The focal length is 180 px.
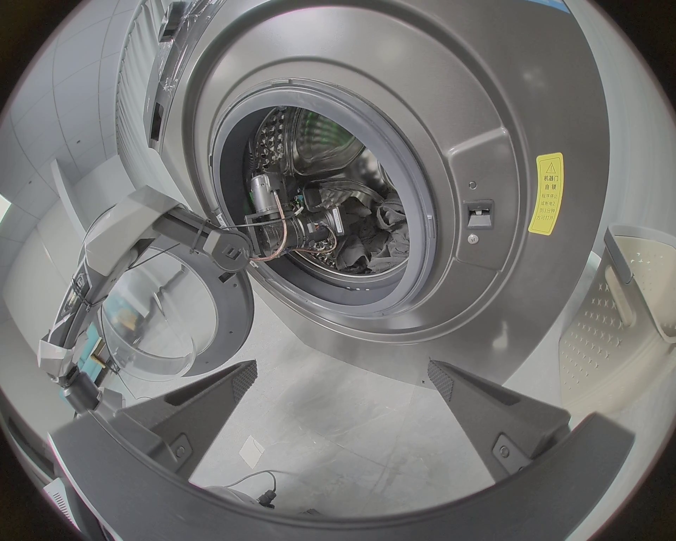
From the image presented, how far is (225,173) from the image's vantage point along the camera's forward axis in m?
0.217

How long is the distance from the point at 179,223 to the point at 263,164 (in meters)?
0.161

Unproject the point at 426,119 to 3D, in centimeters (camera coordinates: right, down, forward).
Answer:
(5.4, -9.3, 8.6)

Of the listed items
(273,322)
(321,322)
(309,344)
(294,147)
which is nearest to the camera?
(321,322)

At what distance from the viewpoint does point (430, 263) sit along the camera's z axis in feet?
0.511

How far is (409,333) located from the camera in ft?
0.830

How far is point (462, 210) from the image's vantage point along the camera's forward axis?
113mm

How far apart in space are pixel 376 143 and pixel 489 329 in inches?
8.53

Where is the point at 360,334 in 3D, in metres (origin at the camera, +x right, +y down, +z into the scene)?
(0.041, 0.122, 0.335)

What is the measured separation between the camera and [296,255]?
38.0cm

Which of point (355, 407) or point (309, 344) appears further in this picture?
point (309, 344)

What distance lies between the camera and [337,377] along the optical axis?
52.3cm

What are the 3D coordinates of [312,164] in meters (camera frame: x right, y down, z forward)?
(-0.072, -0.293, 0.462)

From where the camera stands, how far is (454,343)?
8.40 inches

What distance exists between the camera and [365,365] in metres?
0.473

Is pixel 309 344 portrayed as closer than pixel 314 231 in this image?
No

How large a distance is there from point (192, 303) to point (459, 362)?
1.653ft

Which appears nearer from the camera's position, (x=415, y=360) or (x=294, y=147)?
(x=415, y=360)

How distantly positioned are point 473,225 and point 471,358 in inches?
8.41

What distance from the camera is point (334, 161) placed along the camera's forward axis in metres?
0.419

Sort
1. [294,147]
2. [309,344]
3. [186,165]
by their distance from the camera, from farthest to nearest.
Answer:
[309,344] > [294,147] > [186,165]

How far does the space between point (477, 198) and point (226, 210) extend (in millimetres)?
330

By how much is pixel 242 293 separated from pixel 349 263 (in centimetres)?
23.4
